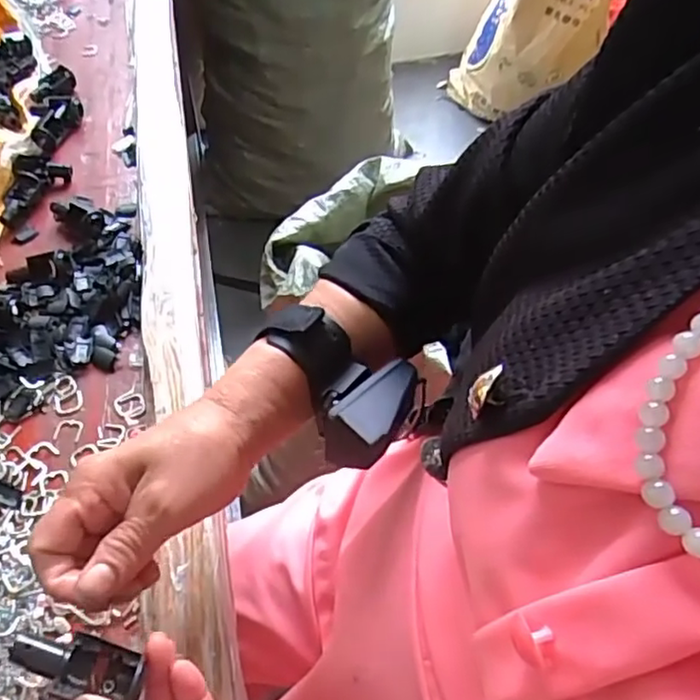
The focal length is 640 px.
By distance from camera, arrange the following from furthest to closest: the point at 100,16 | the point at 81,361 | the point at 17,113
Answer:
the point at 100,16 → the point at 17,113 → the point at 81,361

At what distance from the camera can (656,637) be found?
173 millimetres

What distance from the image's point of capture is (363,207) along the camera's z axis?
32.09 inches

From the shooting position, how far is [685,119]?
8.12 inches

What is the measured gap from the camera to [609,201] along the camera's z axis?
227 mm

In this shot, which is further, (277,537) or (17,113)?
(17,113)

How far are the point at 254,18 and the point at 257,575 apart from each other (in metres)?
0.95

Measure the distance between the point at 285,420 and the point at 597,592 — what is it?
6.91 inches

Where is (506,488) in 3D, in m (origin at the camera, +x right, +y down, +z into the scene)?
(0.047, 0.044, 0.211)

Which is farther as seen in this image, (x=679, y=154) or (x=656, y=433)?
(x=679, y=154)

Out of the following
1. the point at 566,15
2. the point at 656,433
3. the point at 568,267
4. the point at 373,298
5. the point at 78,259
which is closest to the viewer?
the point at 656,433

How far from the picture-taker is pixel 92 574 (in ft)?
0.83

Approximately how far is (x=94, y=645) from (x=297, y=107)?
3.649 feet

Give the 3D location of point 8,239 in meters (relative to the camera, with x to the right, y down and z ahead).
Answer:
(-0.310, -0.100, 0.536)

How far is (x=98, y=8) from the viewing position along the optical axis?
0.78 m

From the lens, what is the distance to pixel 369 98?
4.125 ft

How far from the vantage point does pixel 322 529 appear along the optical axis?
473 mm

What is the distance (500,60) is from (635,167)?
144.7 centimetres

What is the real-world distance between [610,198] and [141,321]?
0.35 metres

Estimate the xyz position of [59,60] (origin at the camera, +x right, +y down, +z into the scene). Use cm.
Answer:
(-34.4, -34.1, 70.8)

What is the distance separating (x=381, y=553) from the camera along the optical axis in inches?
13.88

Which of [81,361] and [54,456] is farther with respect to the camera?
[81,361]

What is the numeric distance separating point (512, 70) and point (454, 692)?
58.84 inches
